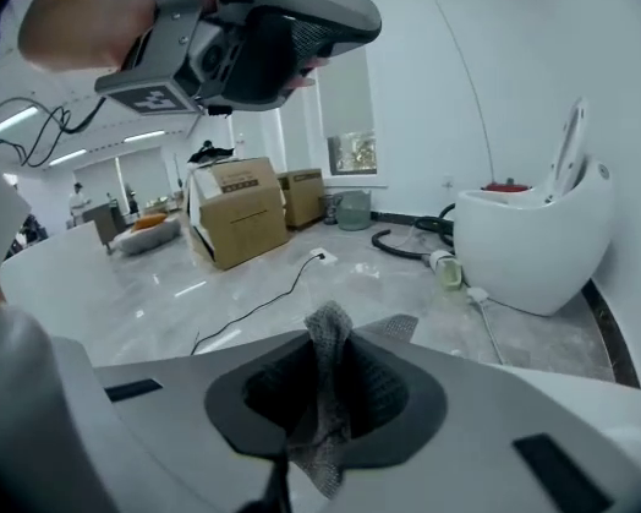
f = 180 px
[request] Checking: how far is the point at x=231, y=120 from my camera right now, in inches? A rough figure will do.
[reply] 132 in.
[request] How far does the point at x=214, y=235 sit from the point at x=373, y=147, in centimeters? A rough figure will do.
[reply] My estimate is 174 cm.
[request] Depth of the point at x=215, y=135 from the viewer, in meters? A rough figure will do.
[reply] Somewhere near 3.98 m.
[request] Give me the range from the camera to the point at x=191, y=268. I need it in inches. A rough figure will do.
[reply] Roughly 52 in.
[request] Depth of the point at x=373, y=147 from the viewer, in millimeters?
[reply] Maybe 1736 mm.
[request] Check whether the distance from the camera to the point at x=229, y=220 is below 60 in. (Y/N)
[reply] Y
